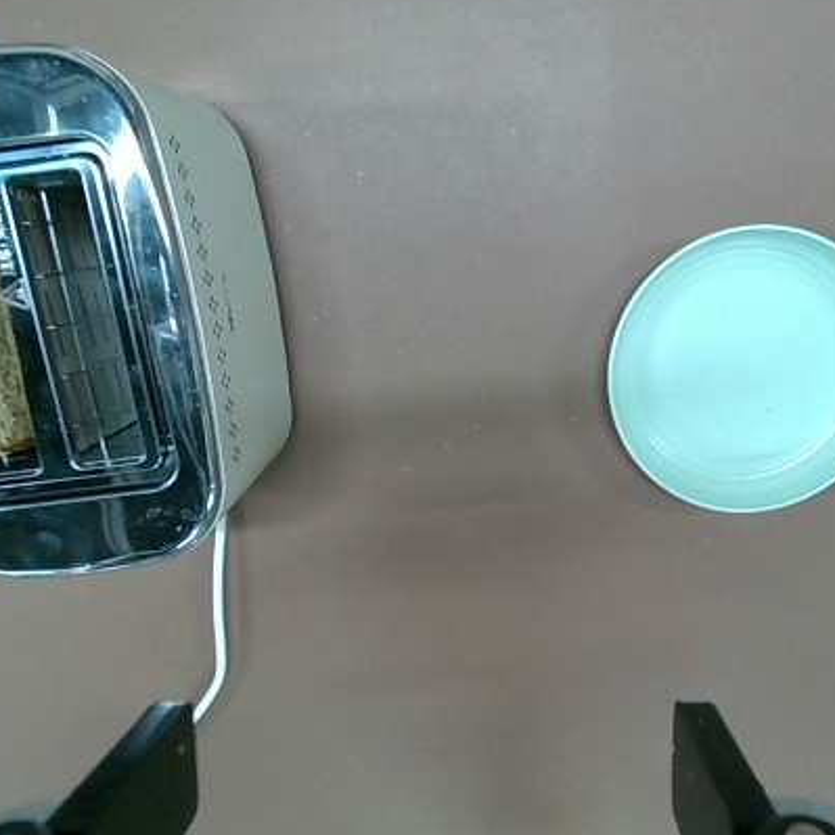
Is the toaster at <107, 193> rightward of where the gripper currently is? no
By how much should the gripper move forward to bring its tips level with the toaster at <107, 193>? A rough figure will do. About 21 centimeters.
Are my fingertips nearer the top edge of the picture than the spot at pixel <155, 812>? Yes.
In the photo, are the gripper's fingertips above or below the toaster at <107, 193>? Below.
